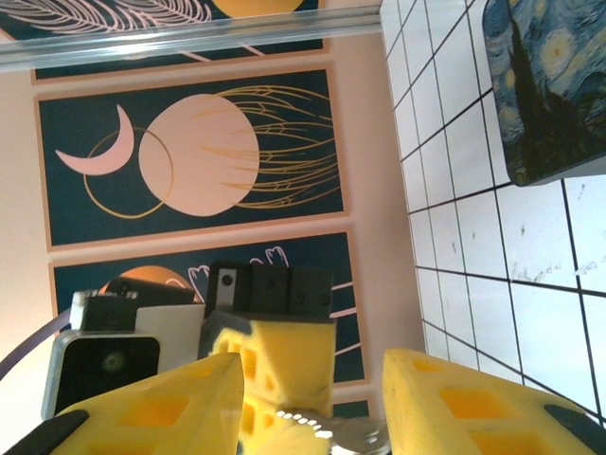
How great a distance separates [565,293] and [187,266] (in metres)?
0.65

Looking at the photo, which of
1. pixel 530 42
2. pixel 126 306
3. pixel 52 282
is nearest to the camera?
pixel 126 306

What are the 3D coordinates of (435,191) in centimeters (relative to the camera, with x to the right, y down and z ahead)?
(20.0, -6.0, 56.4)

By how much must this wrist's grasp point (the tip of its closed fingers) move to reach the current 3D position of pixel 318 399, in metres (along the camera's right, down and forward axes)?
(0.003, 0.020, 0.029)

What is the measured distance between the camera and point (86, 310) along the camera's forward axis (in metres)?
0.17

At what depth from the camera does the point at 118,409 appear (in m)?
0.07

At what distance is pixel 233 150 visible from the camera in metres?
0.78

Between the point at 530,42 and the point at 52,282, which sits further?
the point at 52,282

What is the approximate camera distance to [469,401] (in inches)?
2.78

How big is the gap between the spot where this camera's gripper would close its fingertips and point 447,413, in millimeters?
39

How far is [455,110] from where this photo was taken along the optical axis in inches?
18.30

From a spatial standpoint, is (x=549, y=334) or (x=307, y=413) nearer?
(x=307, y=413)

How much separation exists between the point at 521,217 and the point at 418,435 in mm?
357

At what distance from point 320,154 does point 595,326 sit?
0.58 metres

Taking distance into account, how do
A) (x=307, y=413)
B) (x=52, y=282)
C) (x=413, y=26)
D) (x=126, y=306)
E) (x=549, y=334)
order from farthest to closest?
(x=52, y=282) → (x=413, y=26) → (x=549, y=334) → (x=126, y=306) → (x=307, y=413)

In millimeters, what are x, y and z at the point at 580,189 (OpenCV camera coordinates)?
(212, -32, 283)

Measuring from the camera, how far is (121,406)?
0.07 metres

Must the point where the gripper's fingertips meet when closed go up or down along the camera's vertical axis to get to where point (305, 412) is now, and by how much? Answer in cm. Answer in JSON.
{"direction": "down", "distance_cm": 2.3}

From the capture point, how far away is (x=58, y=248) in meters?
0.77

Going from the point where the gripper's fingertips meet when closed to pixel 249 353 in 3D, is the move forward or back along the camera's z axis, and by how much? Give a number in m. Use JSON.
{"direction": "forward", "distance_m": 0.050}

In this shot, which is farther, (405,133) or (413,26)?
(405,133)

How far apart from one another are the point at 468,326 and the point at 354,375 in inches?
12.92

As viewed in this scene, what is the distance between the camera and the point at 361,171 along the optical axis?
77.6 cm

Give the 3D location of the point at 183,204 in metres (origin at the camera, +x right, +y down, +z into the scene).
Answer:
(-0.248, -0.056, 0.775)

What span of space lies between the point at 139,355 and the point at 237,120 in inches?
26.84

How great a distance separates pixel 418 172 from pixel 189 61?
532 millimetres

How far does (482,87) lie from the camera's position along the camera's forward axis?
0.40 m
